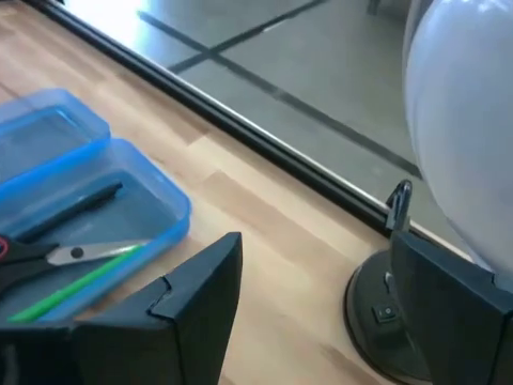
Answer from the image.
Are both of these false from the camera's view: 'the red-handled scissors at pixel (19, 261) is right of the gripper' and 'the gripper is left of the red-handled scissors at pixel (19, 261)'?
yes
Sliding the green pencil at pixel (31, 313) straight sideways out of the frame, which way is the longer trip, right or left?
right
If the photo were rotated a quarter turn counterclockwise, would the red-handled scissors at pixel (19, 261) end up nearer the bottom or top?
bottom
